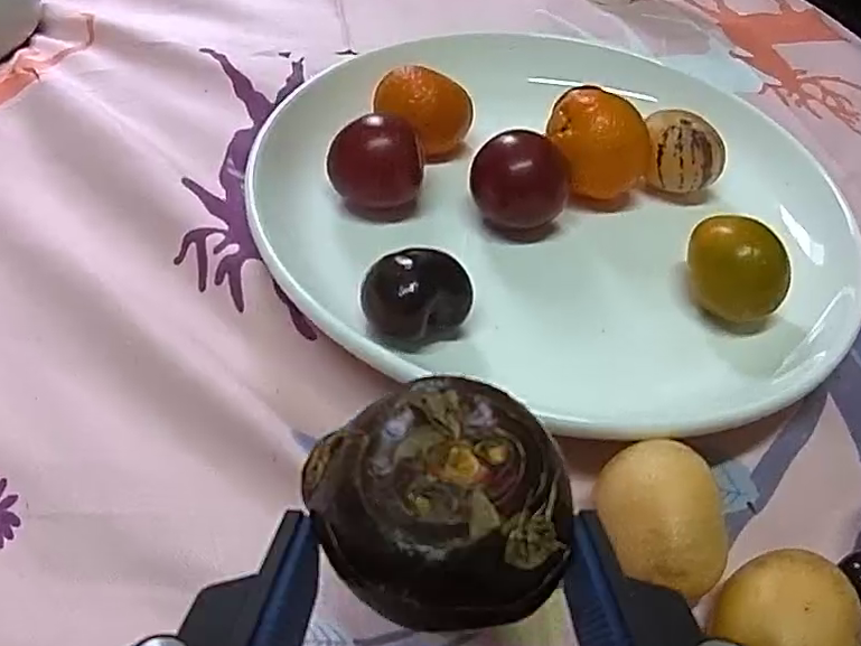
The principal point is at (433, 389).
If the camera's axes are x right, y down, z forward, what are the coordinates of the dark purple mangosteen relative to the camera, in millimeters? (0, 23, 103)
